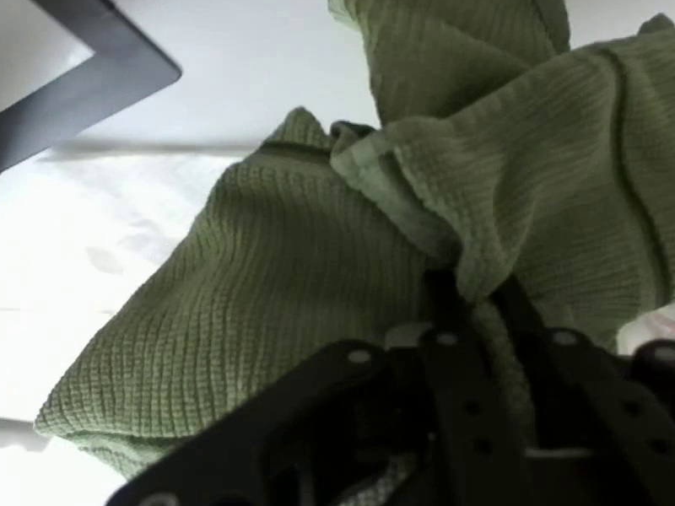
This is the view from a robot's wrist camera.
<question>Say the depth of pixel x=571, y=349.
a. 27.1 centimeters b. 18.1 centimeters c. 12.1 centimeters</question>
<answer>c</answer>
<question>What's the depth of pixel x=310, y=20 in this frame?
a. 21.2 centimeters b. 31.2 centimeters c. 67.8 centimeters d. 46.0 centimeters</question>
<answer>b</answer>
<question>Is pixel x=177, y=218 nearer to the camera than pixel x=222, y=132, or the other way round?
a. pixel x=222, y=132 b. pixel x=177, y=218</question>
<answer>a</answer>
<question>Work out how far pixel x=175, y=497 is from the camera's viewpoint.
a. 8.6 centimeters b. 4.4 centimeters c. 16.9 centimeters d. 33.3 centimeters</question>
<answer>a</answer>
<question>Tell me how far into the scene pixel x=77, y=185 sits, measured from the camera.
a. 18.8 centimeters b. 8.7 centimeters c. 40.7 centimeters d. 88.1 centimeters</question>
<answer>c</answer>
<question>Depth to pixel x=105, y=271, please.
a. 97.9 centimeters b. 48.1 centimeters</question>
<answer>b</answer>
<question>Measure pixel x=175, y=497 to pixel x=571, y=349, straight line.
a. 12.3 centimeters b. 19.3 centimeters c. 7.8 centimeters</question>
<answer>c</answer>
